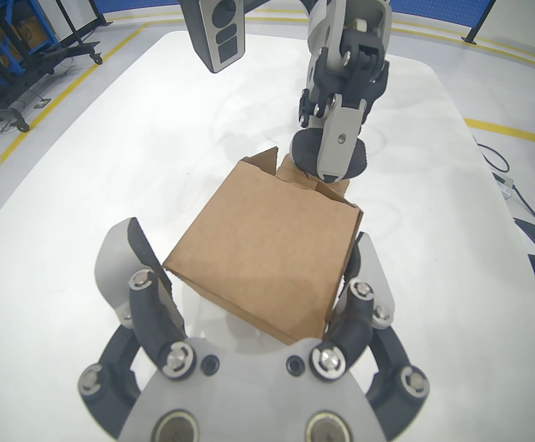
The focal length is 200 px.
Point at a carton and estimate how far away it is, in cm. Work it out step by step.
Position in the image: (268, 251)
Edges: (208, 201), (341, 277)
Apparent size = sqrt((341 - 208)**2 + (277 - 201)**2) = 153 px
True size ~ 8.3 cm
Distance from the camera = focal length * true size / apparent size = 200 * 8.3 / 153 = 10.8 cm
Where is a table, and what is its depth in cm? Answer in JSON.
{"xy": [84, 146], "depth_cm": 25.4}
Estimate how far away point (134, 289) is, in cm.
7.5
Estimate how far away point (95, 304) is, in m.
0.16
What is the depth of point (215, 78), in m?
0.33
